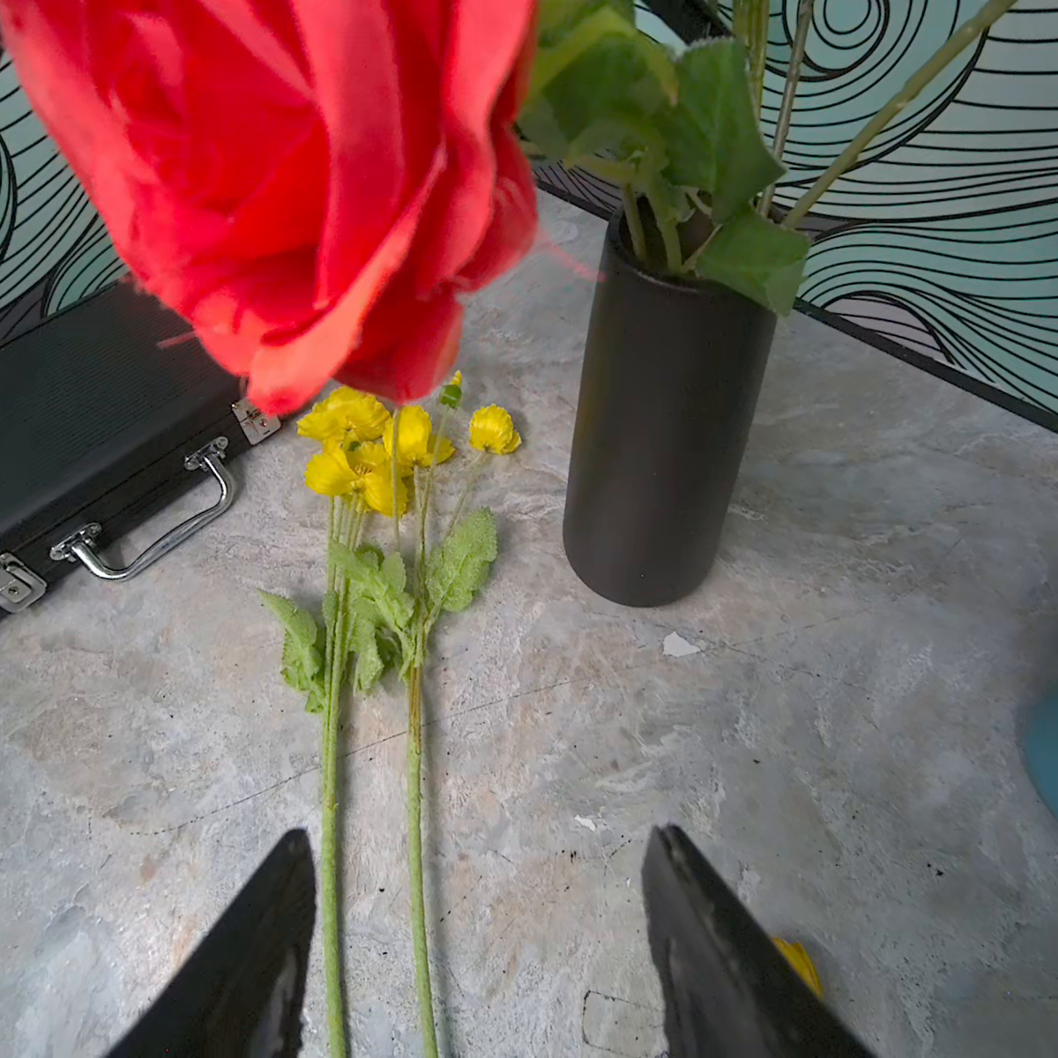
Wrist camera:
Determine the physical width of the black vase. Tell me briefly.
8.1 cm

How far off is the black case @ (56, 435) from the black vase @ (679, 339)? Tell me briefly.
Best guess: 42.3 cm.

